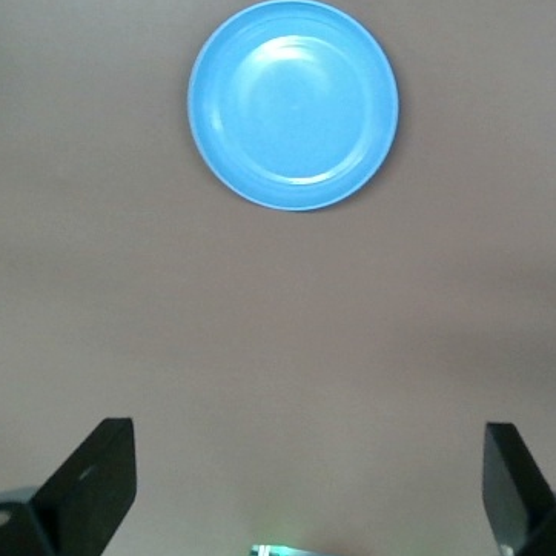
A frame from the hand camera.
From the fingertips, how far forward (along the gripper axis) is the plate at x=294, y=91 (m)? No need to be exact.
0.43 m
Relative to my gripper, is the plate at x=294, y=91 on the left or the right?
left
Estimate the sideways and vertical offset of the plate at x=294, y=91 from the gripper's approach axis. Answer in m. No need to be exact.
left 0.04 m, up 0.13 m
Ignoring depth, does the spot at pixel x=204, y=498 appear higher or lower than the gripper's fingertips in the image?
lower
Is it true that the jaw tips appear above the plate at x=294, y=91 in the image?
no
